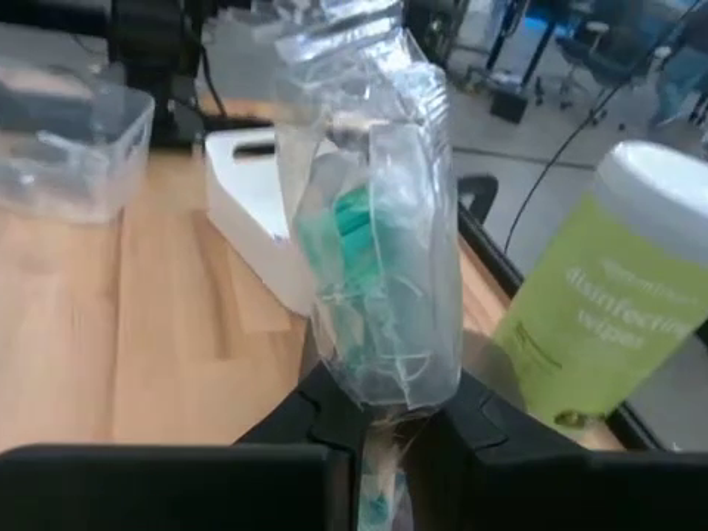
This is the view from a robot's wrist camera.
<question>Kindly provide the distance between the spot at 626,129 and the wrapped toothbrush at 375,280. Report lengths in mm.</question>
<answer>5535 millimeters.</answer>
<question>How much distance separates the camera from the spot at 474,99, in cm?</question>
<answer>438.5 centimeters.</answer>
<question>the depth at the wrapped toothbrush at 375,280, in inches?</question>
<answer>3.0 inches.</answer>
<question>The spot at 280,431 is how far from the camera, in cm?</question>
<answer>6.2 centimeters.</answer>
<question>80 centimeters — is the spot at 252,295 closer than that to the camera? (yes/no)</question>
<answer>Yes.</answer>
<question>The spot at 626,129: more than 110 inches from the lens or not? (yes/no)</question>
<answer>Yes.</answer>
